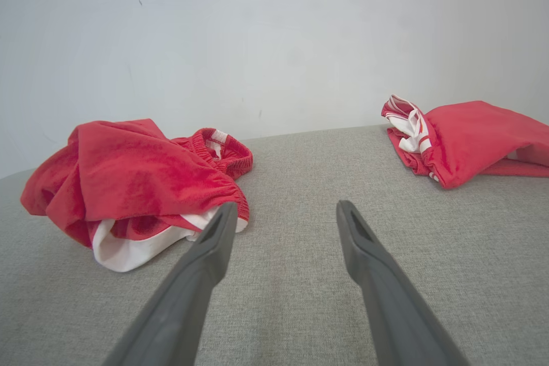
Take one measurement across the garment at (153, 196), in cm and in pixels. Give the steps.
Physical size ~ 18.2 cm
Edge pixels: (24, 189), (246, 202)
Size in pixels = sqrt((246 - 24)**2 + (202 - 189)**2) = 222 px
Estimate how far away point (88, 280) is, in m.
0.204
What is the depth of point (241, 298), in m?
0.175
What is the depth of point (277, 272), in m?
0.187
